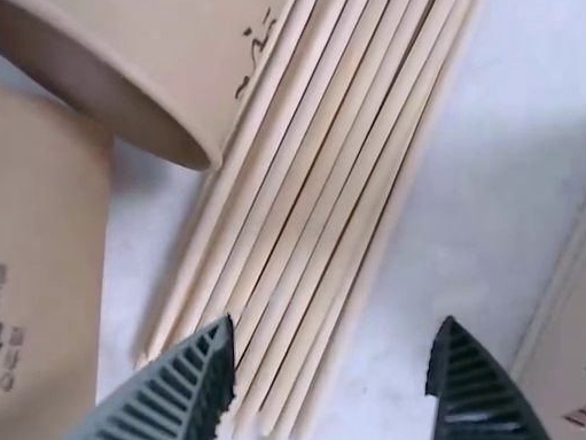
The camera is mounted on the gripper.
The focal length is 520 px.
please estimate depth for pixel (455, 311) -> Looks like 16.8cm.
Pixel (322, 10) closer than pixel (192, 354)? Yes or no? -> No
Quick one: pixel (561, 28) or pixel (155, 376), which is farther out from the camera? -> pixel (561, 28)
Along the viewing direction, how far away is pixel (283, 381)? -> It's roughly 15.9cm from the lens.
